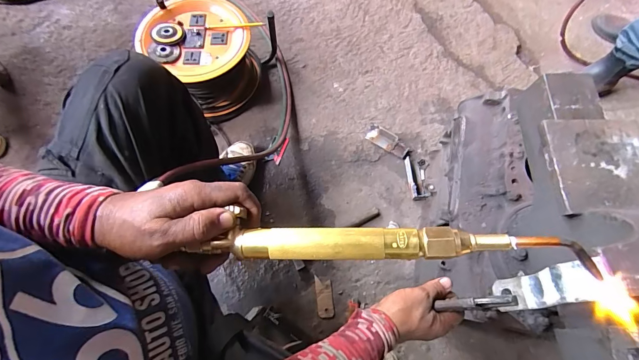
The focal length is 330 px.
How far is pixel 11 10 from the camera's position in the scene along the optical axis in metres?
1.193

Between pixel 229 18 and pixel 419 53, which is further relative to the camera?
pixel 419 53

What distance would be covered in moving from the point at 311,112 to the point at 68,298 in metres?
0.841

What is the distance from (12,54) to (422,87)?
136.7 centimetres

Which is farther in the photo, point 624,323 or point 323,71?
point 323,71

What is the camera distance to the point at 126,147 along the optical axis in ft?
1.481

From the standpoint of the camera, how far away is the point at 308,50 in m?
1.097

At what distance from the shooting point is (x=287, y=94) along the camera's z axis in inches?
40.81

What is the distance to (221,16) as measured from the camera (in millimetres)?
916

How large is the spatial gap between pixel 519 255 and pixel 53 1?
1.631 metres

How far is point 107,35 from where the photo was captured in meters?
1.141

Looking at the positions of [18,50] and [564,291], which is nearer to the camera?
[564,291]

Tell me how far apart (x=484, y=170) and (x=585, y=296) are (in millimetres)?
380

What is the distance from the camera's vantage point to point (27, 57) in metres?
1.109

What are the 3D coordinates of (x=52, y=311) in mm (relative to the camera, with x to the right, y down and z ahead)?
(-194, 95, 239)

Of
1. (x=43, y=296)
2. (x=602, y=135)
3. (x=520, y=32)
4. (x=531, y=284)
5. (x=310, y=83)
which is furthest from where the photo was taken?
(x=520, y=32)

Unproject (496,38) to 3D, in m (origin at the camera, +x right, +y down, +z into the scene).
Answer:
(0.602, -0.481, 1.124)

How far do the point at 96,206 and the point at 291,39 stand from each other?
0.987m

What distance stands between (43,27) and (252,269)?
1.152 metres

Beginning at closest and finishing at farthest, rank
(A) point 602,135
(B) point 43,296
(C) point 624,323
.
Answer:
(B) point 43,296
(C) point 624,323
(A) point 602,135

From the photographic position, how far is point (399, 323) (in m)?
0.390

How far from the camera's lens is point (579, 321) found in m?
0.418

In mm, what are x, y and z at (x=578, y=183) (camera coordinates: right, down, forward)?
(322, 5, 409)
